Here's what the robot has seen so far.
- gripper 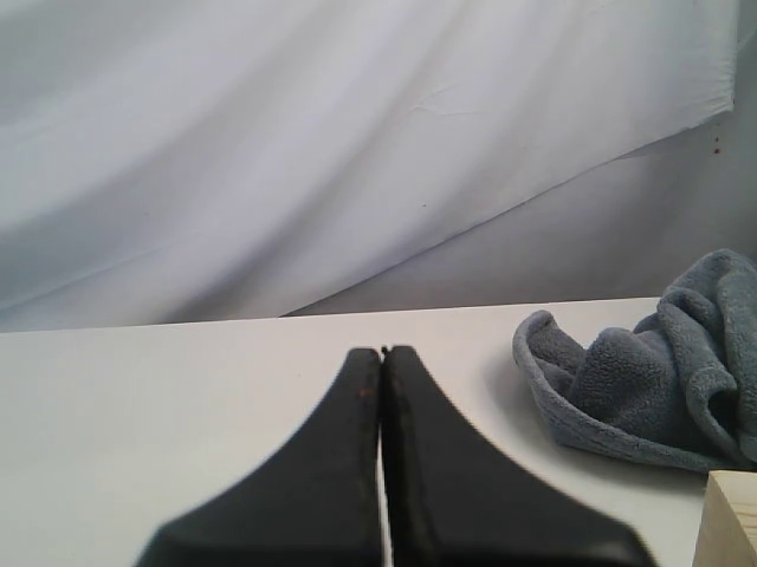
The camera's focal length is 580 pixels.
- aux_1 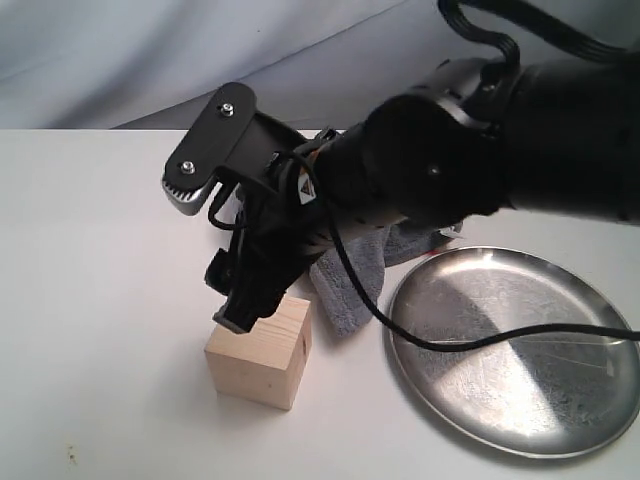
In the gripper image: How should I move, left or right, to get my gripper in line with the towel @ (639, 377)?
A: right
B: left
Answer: A
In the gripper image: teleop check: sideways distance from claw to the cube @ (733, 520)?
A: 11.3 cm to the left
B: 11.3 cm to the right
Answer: B
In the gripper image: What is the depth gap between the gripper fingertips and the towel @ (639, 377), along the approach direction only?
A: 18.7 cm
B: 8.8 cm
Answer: A
